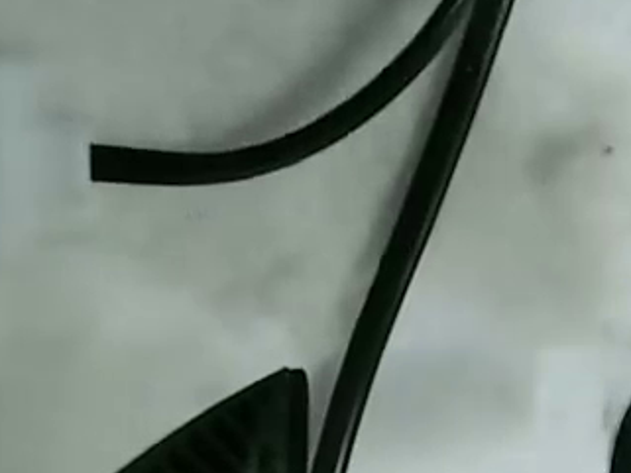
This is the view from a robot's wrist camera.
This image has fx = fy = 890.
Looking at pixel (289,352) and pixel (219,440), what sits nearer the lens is pixel (219,440).
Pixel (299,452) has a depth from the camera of 12.8cm.
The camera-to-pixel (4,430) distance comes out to 14.0cm.
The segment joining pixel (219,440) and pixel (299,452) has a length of 1.9cm.
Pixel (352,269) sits 13.6cm from the camera.
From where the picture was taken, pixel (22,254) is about 13.6cm away.
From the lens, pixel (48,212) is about 13.5cm away.
